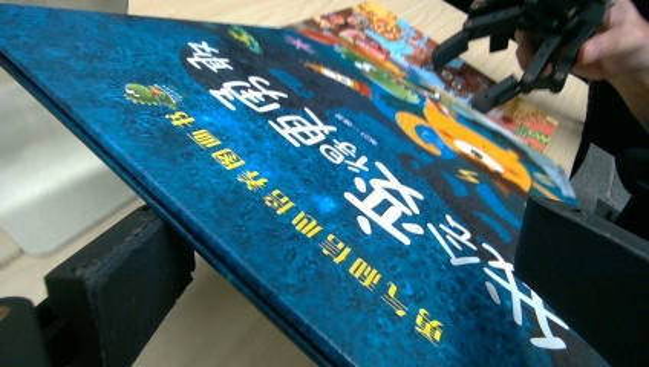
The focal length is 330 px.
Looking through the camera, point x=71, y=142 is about 0.225 m away.
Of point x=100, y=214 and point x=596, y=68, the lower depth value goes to point x=100, y=214.
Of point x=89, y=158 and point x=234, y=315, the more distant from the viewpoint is point x=89, y=158.
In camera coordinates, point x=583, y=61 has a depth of 0.270 m.
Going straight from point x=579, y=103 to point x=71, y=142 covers 0.573 m.
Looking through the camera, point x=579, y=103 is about 0.449 m away.
